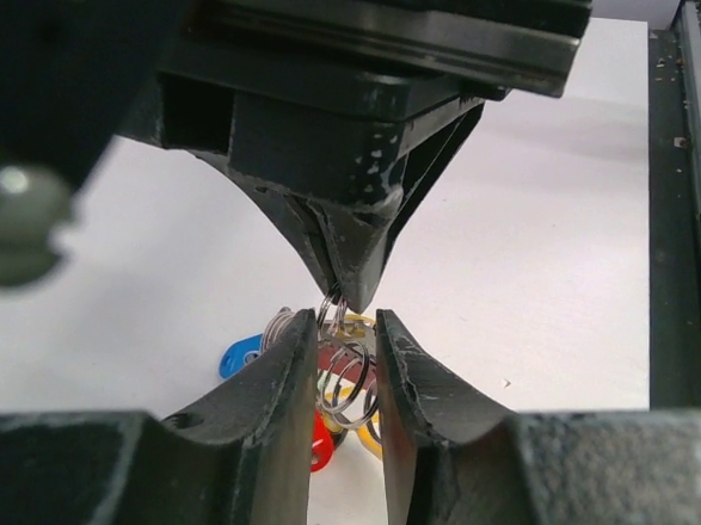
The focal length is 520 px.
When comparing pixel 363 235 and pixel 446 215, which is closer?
pixel 363 235

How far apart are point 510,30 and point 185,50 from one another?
0.04 metres

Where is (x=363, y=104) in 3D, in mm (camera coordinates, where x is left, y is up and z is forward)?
(-2, 19, 63)

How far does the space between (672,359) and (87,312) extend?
35.2 cm

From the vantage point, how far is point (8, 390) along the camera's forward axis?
0.29 m

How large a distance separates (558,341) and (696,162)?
0.23 metres

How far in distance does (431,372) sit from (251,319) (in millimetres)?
230

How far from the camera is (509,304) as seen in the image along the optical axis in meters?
0.31

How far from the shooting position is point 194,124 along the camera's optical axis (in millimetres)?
79

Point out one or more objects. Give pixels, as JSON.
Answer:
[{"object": "hanging rings", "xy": [354, 377]}]

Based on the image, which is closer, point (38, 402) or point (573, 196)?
point (38, 402)

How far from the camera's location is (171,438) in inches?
1.56

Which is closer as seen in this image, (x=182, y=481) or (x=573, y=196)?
(x=182, y=481)

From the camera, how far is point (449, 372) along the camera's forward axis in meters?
0.10

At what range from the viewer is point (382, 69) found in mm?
64

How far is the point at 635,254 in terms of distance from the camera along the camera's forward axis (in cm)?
33.0

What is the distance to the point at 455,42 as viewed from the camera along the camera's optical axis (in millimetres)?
61

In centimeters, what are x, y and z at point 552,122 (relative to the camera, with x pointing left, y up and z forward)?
(-17.5, 12.2, 44.4)
